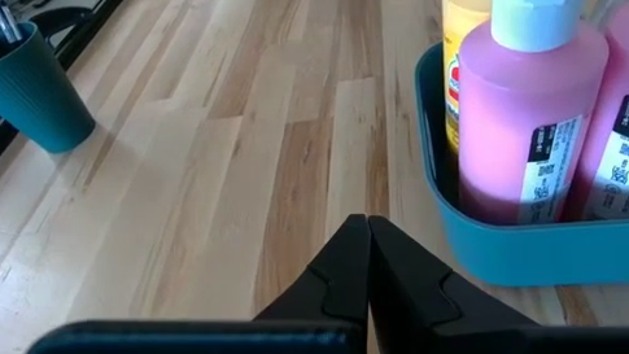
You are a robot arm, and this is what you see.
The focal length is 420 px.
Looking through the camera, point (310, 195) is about 30.9 cm away.
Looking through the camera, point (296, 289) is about 6.8 cm away.
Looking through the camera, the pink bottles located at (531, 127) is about 14.5 cm away.
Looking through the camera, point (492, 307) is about 6.1 cm away.
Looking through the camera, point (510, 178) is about 16.7 cm away.
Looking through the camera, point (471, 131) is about 16.5 cm away.
